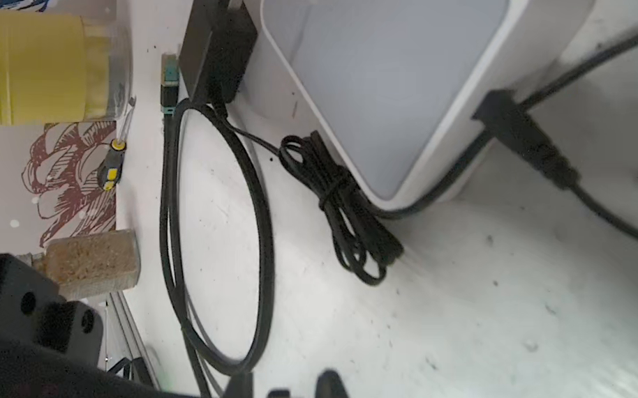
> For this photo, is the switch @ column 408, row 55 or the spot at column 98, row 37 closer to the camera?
the switch @ column 408, row 55
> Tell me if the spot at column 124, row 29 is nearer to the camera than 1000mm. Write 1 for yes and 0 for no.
1
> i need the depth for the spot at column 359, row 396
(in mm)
approx. 193mm
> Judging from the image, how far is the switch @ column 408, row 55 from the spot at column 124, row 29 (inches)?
approx. 18.6in
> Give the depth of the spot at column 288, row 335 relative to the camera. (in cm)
approx. 23.7cm
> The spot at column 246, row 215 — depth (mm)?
approx. 265mm
